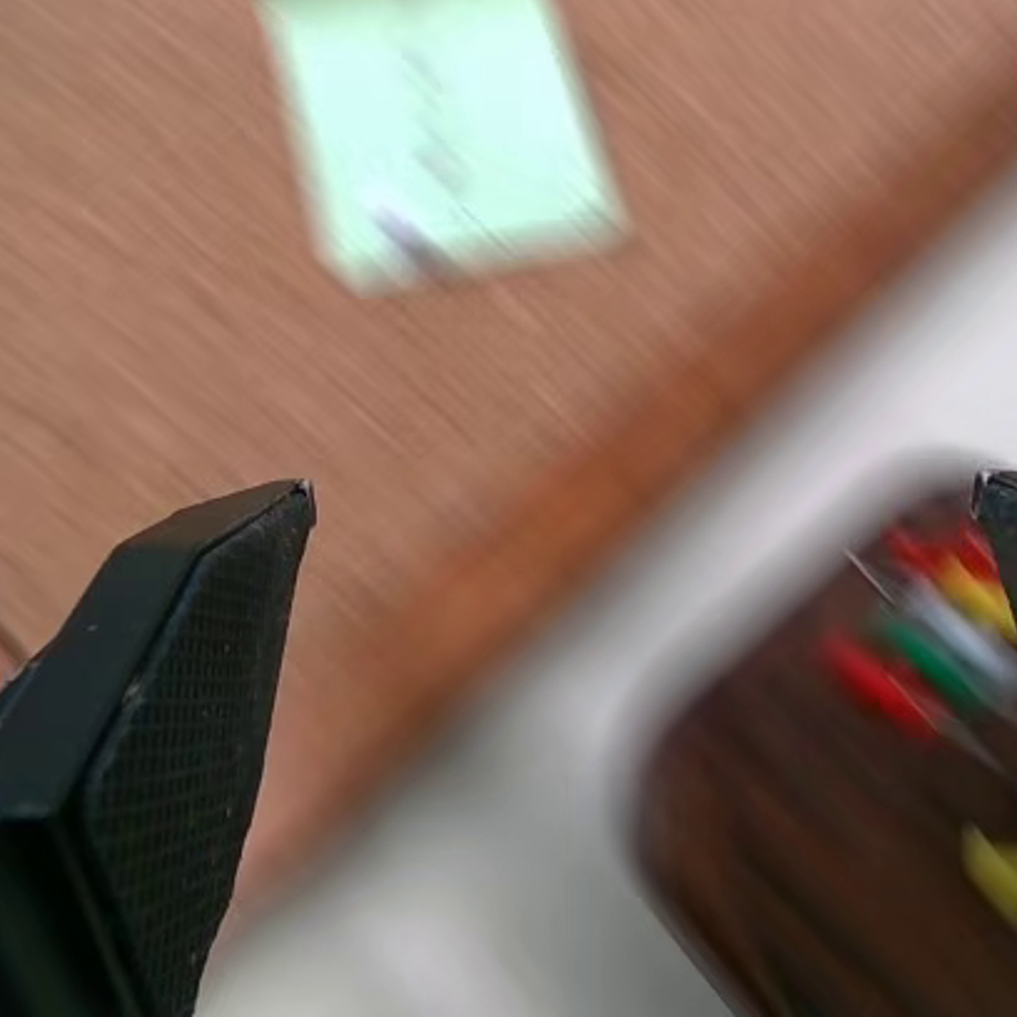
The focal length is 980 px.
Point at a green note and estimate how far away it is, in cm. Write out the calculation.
Location: (452, 158)
Edges: (294, 125), (566, 52)
Size in the image = √((566 − 294)² + (125 − 52)²) = 282 px
Actual size ≈ 5.4 cm
Distance from the camera = focal length × actual size ÷ size in the image = 980 × 5.4 ÷ 282 = 18.8 cm
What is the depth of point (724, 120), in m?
0.187
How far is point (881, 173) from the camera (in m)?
0.183
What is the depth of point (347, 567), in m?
0.144
